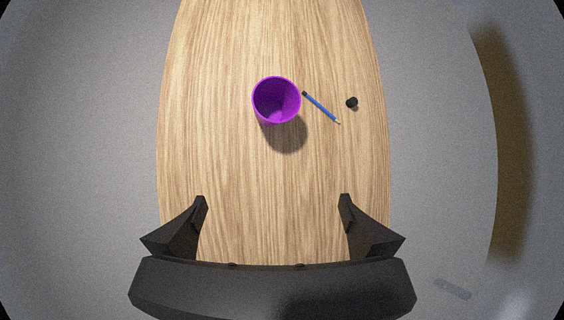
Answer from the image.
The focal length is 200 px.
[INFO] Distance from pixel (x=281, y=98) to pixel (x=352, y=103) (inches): 6.7
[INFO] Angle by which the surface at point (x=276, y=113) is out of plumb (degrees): 90
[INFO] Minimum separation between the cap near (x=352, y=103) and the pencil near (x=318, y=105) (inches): 1.8
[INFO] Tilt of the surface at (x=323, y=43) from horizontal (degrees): 0
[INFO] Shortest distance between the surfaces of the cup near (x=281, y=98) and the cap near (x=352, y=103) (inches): 6.0
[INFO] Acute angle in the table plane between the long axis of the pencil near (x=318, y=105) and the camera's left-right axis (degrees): 37
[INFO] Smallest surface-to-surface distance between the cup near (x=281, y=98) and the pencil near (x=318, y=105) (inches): 2.2
